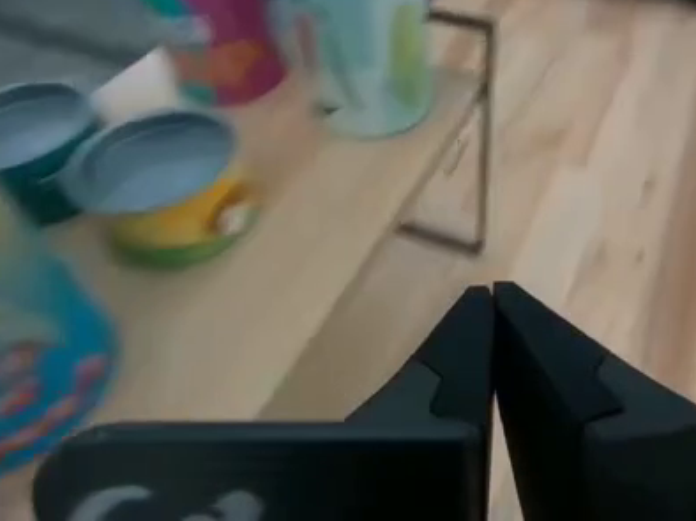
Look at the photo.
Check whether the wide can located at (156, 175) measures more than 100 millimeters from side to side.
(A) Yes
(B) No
(B) No
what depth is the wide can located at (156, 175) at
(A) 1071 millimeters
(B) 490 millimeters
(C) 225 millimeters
(C) 225 millimeters
